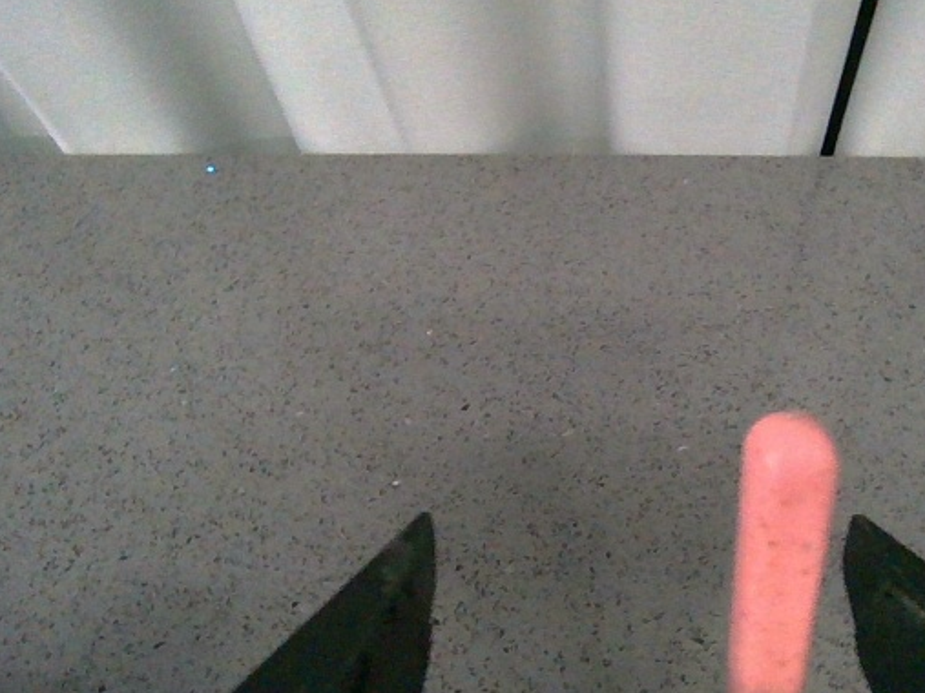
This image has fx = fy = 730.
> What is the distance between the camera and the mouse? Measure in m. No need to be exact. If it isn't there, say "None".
None
